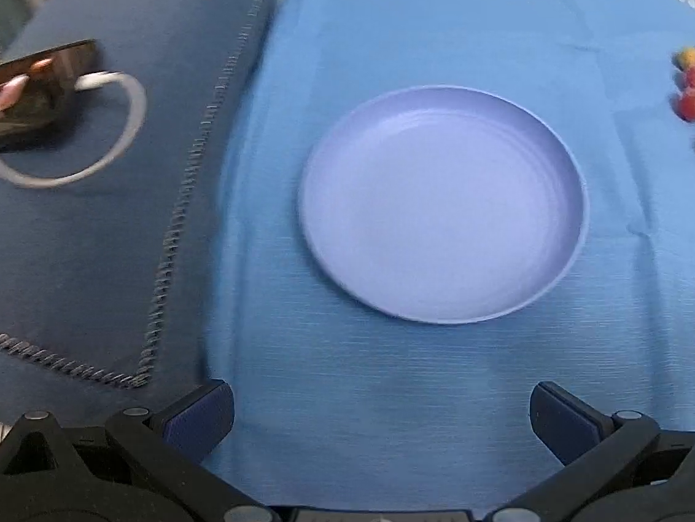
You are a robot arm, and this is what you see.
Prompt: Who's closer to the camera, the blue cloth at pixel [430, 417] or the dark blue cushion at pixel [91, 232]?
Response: The blue cloth at pixel [430, 417] and the dark blue cushion at pixel [91, 232] differ in depth, and the closer of them is the dark blue cushion.

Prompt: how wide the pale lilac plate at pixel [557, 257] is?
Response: The pale lilac plate at pixel [557, 257] has a width of 20.3 cm.

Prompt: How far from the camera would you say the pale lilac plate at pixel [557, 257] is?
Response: The pale lilac plate at pixel [557, 257] sits 29.2 cm from the camera.

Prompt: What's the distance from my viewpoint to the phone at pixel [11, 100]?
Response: From the viewpoint of this photo, the phone at pixel [11, 100] is 19.4 cm away.

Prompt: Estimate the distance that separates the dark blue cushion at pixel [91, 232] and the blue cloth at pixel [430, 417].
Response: Between the dark blue cushion at pixel [91, 232] and the blue cloth at pixel [430, 417], the distance is 22.8 cm.

